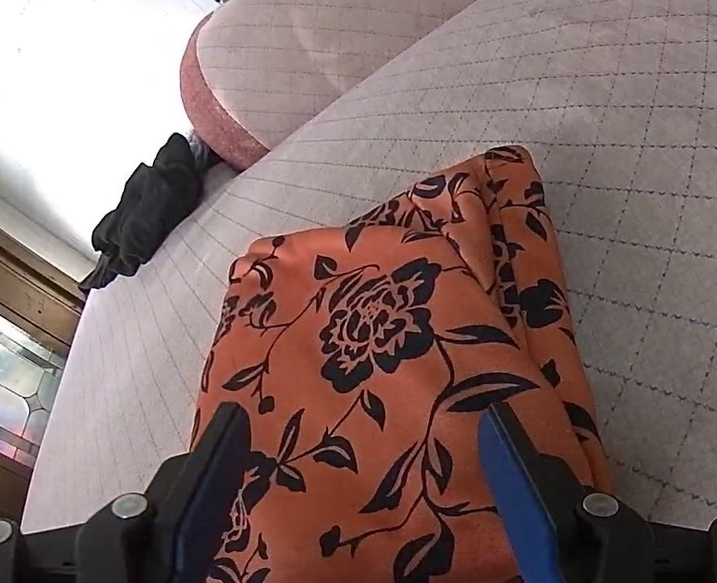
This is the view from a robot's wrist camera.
deeper of the spot at pixel <543, 316> and the spot at pixel <253, 360>: The spot at pixel <253, 360>.
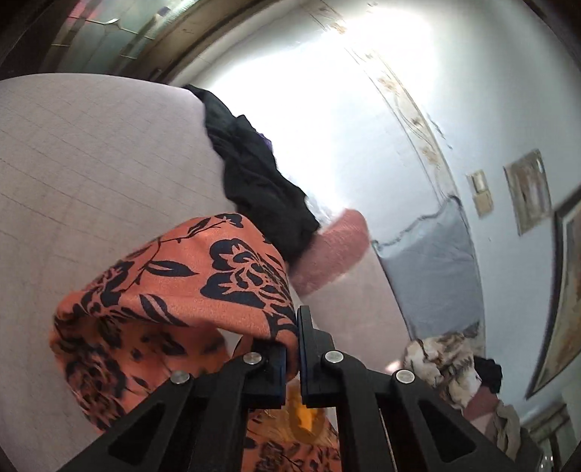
deeper of the spot at pixel <337, 92> and the spot at pixel <170, 133>: The spot at pixel <337, 92>.
